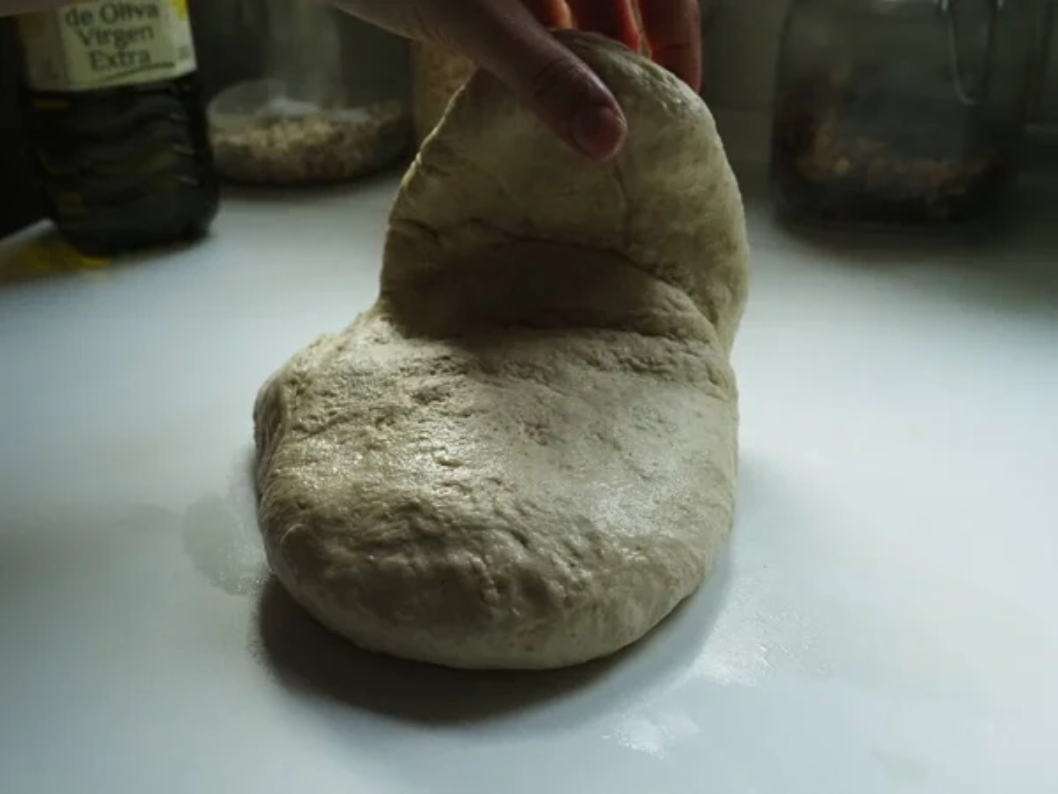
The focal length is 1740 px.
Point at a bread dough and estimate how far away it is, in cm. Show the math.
Pixel: (524, 394)
Edges: (397, 653), (672, 76)
Size in pixels = sqrt((672 - 397)^2 + (653 - 76)^2) = 639 px
True size ≈ 22.0 cm
Distance = focal length * true size / size in pixels = 1740 * 22.0 / 639 = 59.9 cm
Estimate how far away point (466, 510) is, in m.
0.545
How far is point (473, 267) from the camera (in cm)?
64.8
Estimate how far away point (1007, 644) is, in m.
0.564
